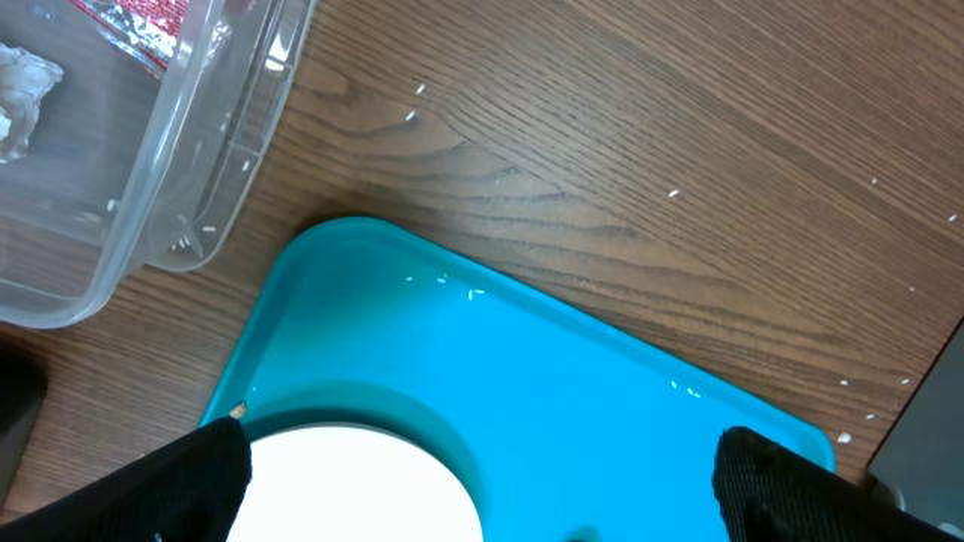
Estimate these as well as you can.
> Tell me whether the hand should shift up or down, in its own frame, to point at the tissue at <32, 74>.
Up.
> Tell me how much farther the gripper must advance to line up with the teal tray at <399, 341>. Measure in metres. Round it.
0.17 m.
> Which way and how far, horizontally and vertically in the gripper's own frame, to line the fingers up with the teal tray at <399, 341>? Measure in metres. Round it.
0.05 m to the left; 0.09 m down.
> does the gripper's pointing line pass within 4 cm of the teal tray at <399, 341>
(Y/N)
N.
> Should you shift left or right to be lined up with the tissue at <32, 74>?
Left.
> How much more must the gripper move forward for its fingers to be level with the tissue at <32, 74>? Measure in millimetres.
164 mm.
